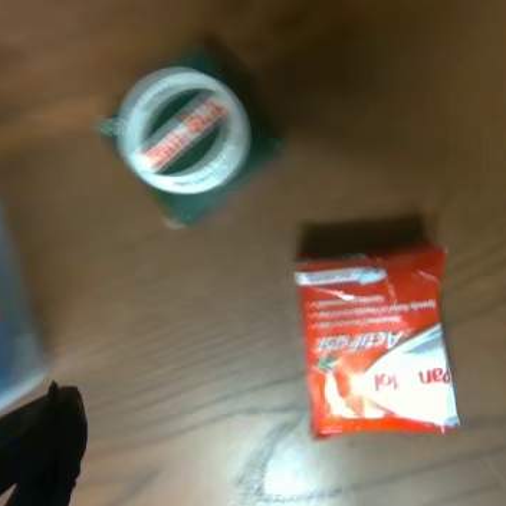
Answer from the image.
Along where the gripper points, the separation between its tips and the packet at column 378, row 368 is 9.7 cm.
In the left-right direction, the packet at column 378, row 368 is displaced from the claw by 2.8 cm to the right.
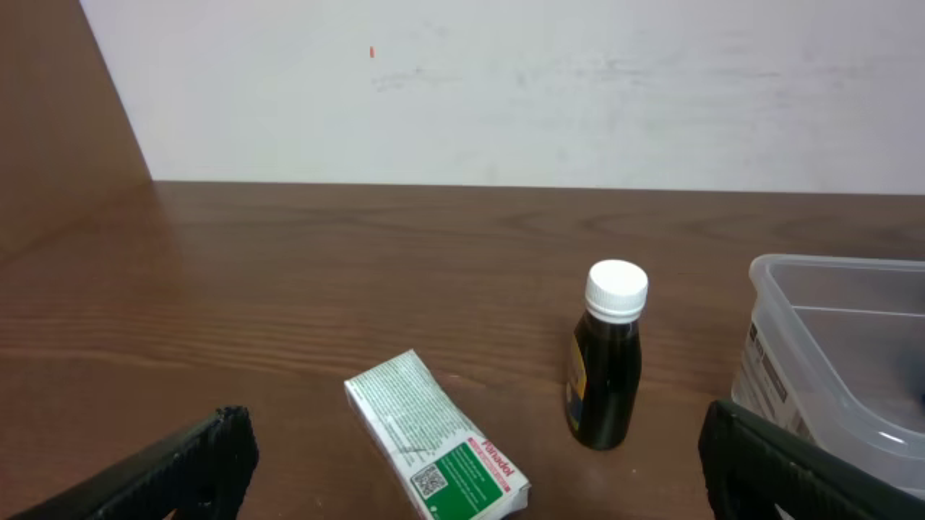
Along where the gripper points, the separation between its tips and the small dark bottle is 12.6 cm.
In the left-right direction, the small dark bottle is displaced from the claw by 7.2 cm to the right.
